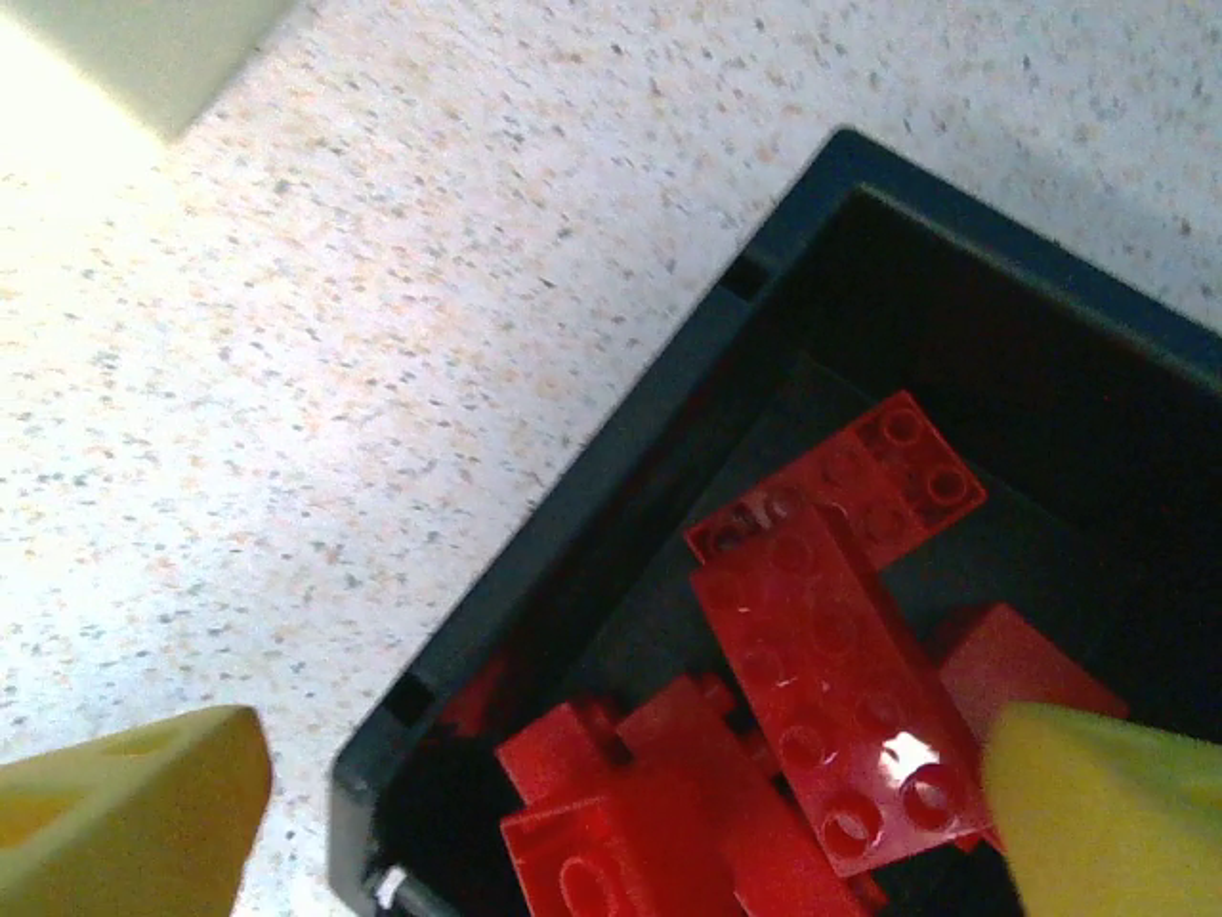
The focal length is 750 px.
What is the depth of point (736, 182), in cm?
22.0
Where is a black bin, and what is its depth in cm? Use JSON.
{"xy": [573, 554], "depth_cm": 12.5}
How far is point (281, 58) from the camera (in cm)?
25.2
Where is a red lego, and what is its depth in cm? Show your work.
Pixel: (841, 688)
Opposite edges: (765, 534), (926, 848)
Size in pixels = √((926 - 765)² + (848 - 534)²) = 353 px
True size ≈ 6.2 cm
Distance = focal length · true size / size in pixels = 750 · 6.2 / 353 = 13.2 cm
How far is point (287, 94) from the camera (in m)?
0.248
